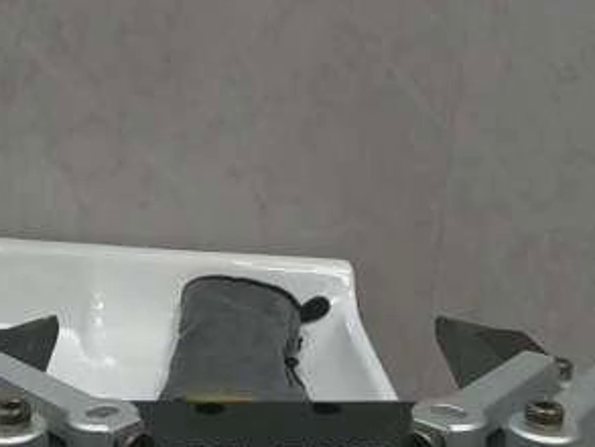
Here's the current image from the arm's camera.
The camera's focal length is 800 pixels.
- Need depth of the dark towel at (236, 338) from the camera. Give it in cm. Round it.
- 57 centimeters
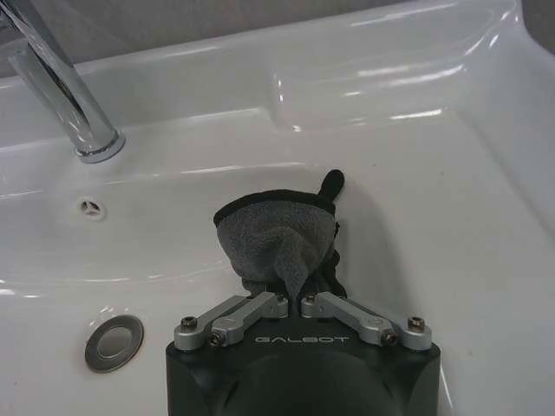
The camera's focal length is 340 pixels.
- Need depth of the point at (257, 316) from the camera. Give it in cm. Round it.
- 14 centimeters
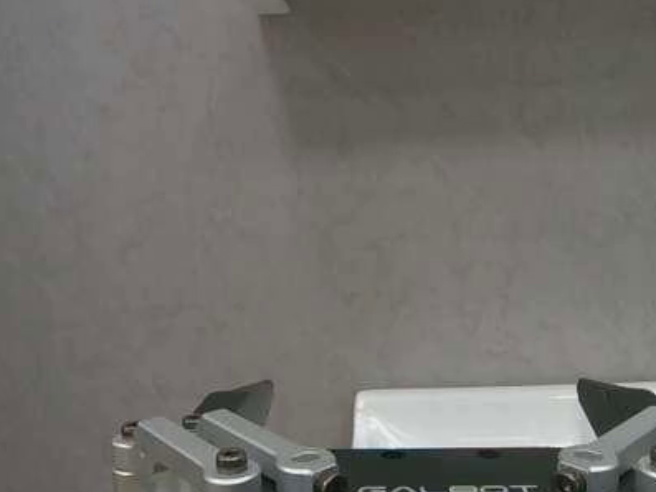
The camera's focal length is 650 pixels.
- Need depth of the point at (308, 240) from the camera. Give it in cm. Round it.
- 63 centimeters
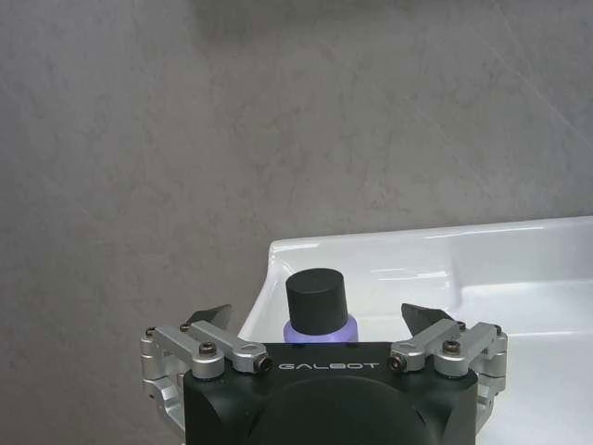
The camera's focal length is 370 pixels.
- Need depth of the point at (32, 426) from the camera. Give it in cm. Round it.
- 63 centimeters
